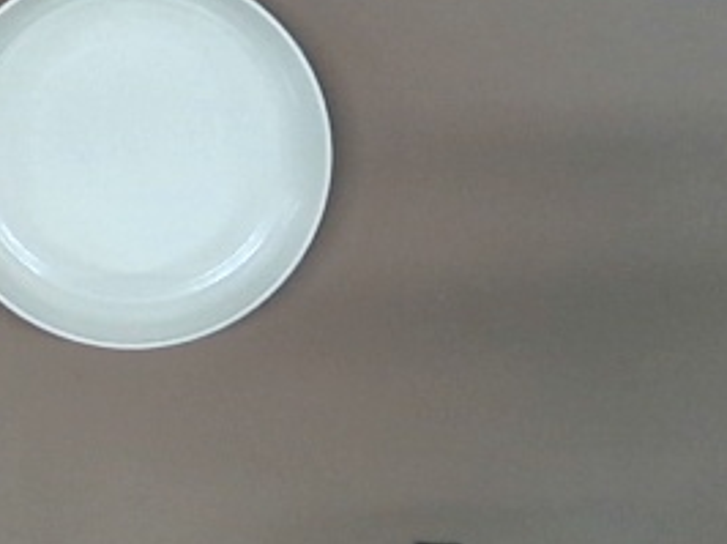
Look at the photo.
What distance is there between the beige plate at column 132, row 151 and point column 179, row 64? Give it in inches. 2.0 in.
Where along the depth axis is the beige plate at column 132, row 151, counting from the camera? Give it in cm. 52.9 cm.
